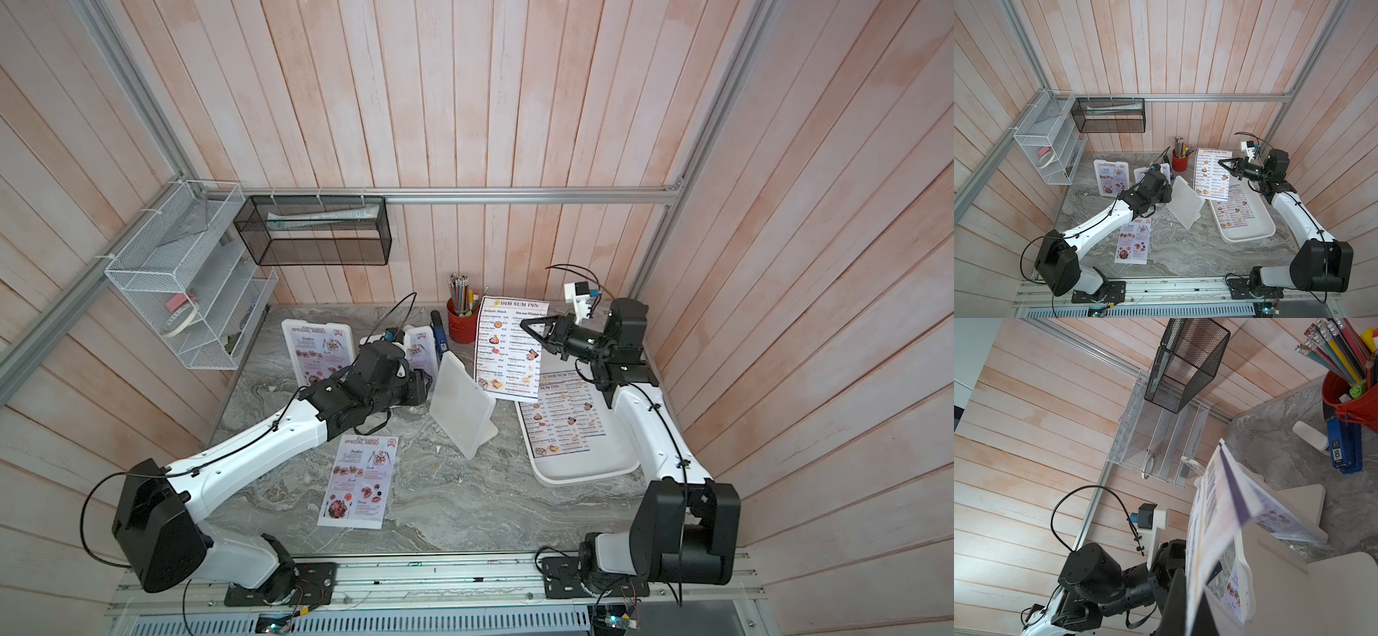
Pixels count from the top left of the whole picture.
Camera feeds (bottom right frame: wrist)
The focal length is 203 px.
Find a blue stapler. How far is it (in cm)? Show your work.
Location: (1343, 448)
Edge pixels: (1328, 438), (1361, 434)
Size in pixels = √((1361 − 1328)² + (438 − 434)²) = 33 px
True size ≈ 5.9 cm
Depth = focal length × true size ÷ size in pixels = 203 × 5.9 ÷ 33 = 36.3 cm
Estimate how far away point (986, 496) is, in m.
0.72
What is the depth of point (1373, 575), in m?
0.28
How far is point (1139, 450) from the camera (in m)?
0.79
